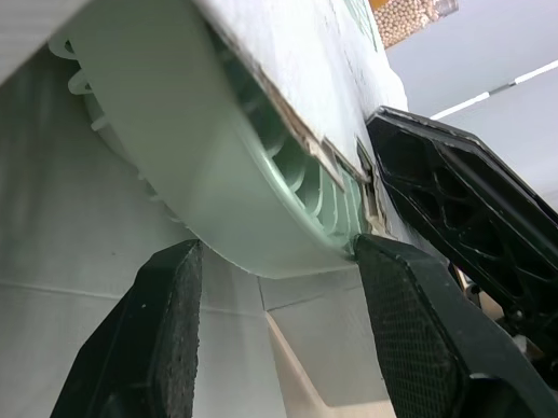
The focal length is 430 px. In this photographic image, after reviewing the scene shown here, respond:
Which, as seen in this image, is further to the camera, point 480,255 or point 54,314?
point 480,255

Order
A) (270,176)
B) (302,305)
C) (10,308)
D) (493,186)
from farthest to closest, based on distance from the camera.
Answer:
(302,305), (493,186), (10,308), (270,176)

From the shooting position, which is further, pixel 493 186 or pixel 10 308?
pixel 493 186

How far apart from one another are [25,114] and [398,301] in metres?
0.109

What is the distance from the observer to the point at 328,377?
20.2 centimetres

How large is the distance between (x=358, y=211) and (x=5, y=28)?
0.087m

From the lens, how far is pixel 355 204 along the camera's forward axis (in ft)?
0.369

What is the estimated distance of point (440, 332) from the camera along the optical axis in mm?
62

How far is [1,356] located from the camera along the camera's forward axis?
0.296ft

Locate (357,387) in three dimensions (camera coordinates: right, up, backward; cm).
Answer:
(3.7, -8.4, -19.8)

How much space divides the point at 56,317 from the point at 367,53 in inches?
5.29

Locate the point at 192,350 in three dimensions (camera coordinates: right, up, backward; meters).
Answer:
(-0.019, -0.032, -0.094)

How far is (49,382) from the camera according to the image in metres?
0.098

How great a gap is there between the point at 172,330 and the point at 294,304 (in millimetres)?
125

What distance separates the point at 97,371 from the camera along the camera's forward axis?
6.2cm

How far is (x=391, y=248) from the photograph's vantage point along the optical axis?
0.091m

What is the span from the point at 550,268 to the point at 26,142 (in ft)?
0.491

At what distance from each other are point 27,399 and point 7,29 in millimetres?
81

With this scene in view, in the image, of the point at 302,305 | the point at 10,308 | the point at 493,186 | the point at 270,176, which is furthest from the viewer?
the point at 302,305

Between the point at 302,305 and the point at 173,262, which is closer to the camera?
the point at 173,262

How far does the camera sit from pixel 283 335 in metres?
0.205

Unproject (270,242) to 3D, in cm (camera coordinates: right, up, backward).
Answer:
(-0.2, -0.7, -9.0)

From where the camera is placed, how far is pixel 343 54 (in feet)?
0.416
